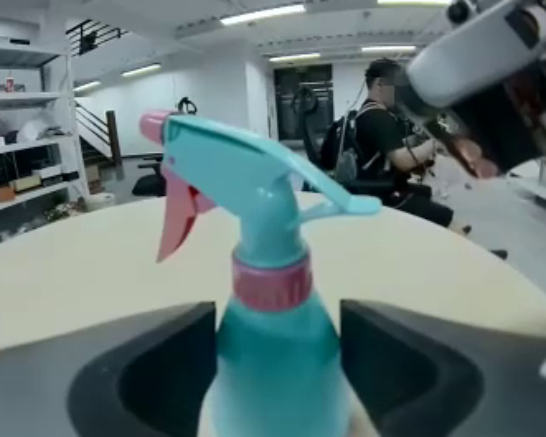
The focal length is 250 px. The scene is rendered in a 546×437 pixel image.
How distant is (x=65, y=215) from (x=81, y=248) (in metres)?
2.114

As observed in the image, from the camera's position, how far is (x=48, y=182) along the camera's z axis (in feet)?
5.841

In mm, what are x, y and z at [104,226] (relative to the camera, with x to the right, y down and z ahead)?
(-407, 31, 541)

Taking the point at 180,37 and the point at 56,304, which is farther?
the point at 180,37

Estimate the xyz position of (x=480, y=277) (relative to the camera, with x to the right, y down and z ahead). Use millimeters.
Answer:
(270, 87, 272)

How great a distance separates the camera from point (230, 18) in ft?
8.830

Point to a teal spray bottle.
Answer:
(277, 378)

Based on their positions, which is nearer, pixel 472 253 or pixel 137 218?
pixel 472 253

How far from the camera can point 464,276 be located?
0.932 feet

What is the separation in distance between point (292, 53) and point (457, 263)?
520.2cm

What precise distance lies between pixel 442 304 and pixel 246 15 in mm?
3706

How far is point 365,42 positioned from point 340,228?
17.135 feet

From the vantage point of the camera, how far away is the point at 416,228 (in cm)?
41.7

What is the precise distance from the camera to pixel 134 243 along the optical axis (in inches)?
18.30

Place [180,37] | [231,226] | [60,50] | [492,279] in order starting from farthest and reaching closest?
[180,37] → [60,50] → [231,226] → [492,279]

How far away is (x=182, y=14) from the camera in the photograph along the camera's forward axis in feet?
9.878

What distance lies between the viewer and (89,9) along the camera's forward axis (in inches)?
81.08

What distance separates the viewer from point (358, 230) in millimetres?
447
